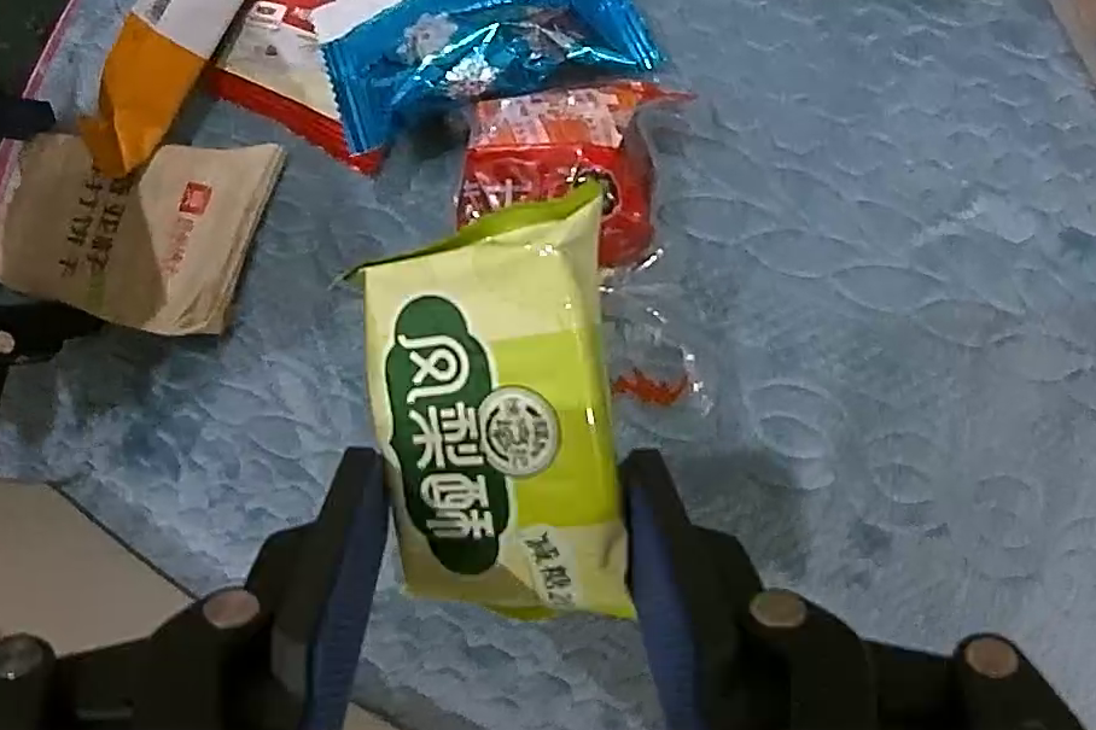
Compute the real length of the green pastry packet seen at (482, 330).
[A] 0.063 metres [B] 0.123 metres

[A] 0.063 metres

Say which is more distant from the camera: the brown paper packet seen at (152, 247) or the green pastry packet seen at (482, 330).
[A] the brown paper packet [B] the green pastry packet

[A] the brown paper packet

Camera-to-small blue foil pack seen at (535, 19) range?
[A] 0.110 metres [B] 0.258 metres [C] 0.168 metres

[C] 0.168 metres

